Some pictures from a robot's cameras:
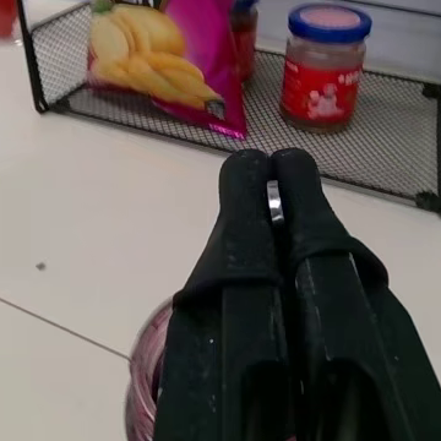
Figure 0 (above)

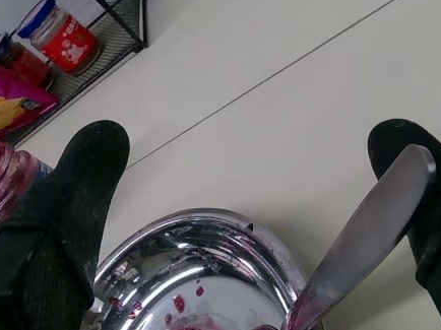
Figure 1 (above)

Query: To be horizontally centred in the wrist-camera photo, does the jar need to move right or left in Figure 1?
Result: right
